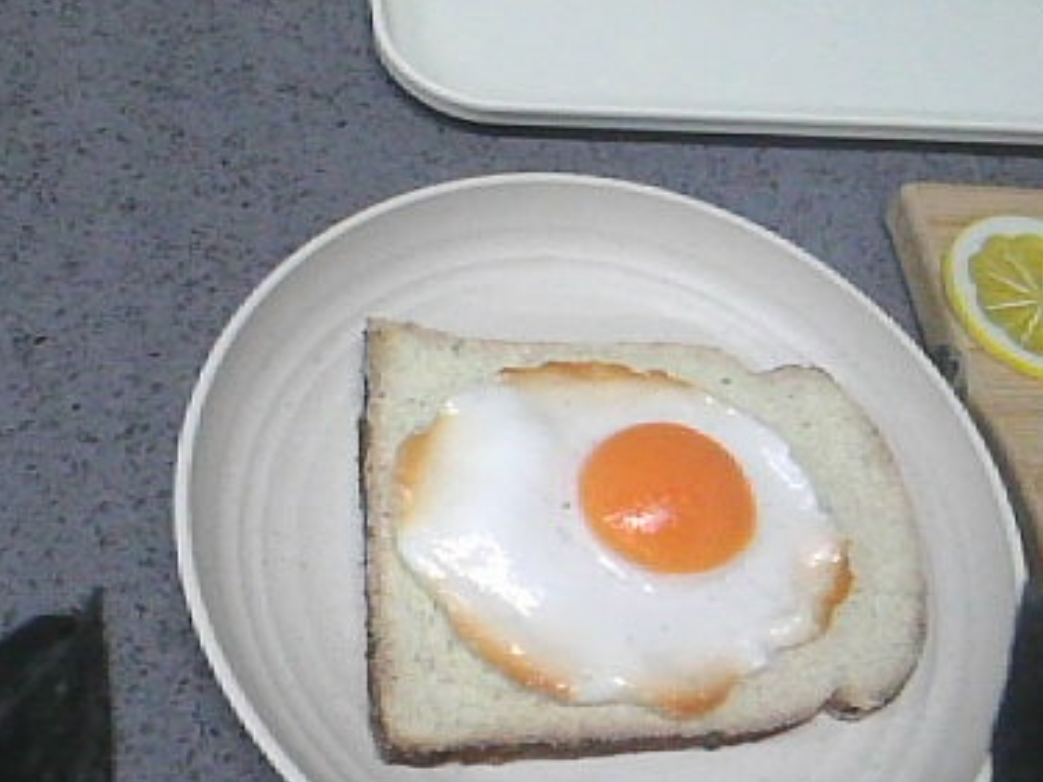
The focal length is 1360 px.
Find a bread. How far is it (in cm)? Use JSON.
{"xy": [440, 705], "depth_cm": 28.5}
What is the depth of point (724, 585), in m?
0.309
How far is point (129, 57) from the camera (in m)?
0.393
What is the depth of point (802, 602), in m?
0.312
